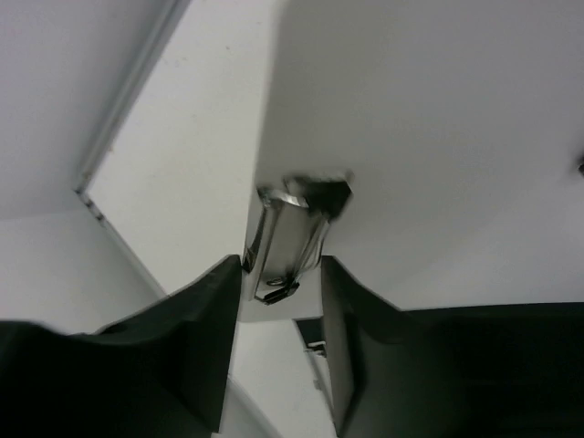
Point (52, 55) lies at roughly 41.2 cm from the camera.
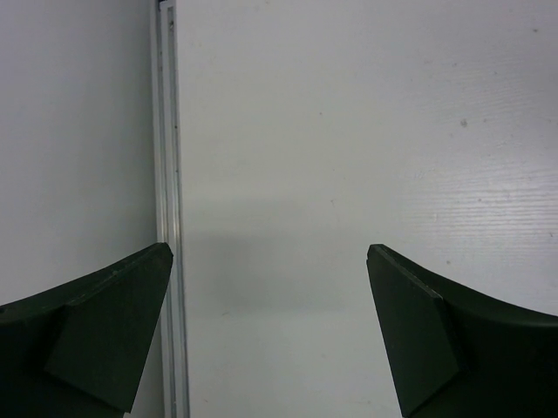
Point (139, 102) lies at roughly 48.2 cm from the camera.
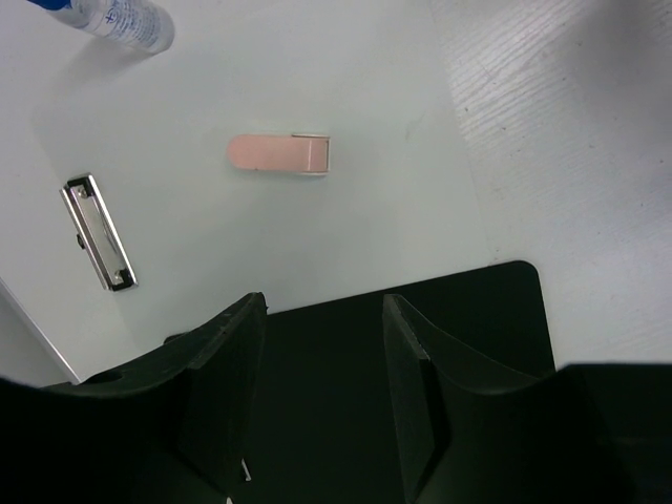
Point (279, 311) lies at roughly 32.8 cm from the camera.
